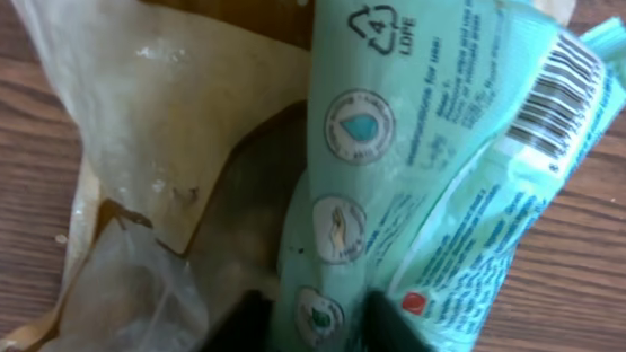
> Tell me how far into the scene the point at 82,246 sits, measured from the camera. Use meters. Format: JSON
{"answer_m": 0.128}
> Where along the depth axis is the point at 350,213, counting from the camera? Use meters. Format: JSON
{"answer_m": 0.074}
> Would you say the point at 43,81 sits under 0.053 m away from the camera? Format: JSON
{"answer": false}
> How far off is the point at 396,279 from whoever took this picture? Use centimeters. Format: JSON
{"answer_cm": 8.0}
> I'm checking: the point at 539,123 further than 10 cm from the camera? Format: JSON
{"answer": false}
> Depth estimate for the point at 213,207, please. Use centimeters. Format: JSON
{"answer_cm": 11.9}
